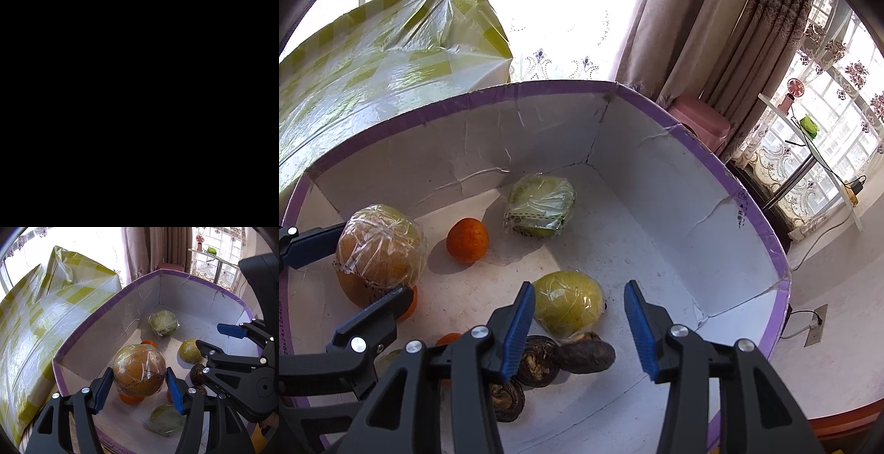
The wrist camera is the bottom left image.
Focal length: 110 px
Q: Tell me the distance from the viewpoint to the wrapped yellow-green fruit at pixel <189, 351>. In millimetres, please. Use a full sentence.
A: The wrapped yellow-green fruit at pixel <189, 351> has a depth from the camera of 198 millimetres.
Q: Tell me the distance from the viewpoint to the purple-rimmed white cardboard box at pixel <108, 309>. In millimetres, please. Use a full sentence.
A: The purple-rimmed white cardboard box at pixel <108, 309> has a depth from the camera of 154 millimetres.
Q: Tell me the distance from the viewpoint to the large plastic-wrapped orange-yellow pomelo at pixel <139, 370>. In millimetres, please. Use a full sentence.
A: The large plastic-wrapped orange-yellow pomelo at pixel <139, 370> has a depth from the camera of 97 millimetres.
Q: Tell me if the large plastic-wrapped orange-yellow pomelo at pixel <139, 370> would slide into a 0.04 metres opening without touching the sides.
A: no
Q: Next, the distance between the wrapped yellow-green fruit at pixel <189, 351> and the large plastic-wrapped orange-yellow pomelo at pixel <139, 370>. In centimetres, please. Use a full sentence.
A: The estimated distance from the large plastic-wrapped orange-yellow pomelo at pixel <139, 370> to the wrapped yellow-green fruit at pixel <189, 351> is 14.0 centimetres.
